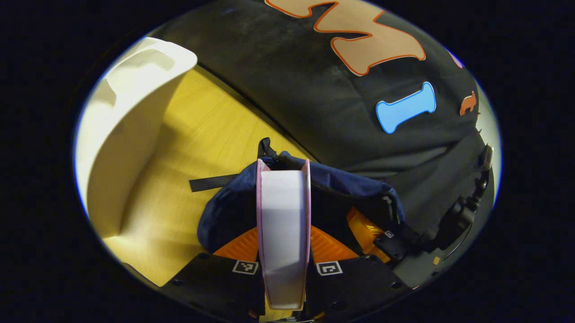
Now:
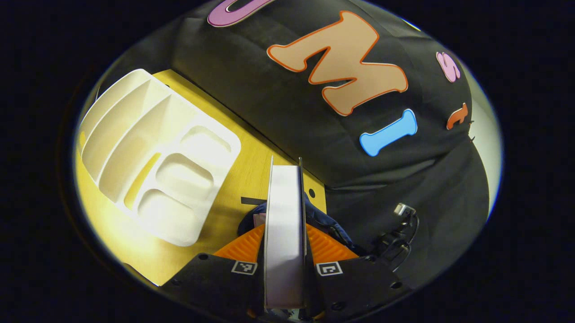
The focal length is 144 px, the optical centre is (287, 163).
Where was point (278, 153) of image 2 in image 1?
[272, 125]
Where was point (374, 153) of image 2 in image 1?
[391, 130]
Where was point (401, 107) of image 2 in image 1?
[420, 78]
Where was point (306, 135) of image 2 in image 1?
[308, 99]
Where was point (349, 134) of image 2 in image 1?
[363, 101]
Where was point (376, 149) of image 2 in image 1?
[393, 125]
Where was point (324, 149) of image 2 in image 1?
[331, 120]
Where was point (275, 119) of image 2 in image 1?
[269, 76]
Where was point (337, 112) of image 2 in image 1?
[350, 70]
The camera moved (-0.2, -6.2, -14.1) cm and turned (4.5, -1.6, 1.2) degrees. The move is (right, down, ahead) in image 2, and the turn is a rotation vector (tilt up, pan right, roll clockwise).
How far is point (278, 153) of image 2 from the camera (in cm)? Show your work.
Match in image 1: (272, 125)
Lens distortion: too large to triangulate
Estimated depth ≈ 64.9 cm
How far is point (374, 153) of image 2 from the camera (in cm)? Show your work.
Match in image 1: (391, 130)
Lens distortion: too large to triangulate
Estimated depth ≈ 56.3 cm
